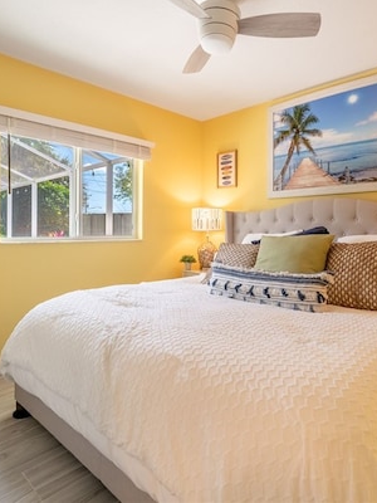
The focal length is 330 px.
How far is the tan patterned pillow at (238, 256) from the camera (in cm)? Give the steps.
Edges: (215, 253), (256, 256)
Actual span ≈ 31.0 cm
Span in pixels = sqrt((256 - 215)^2 + (256 - 253)^2) = 41 px
Distance from the camera = focal length * actual span / span in pixels = 330 * 31.0 / 41 = 249.5 cm
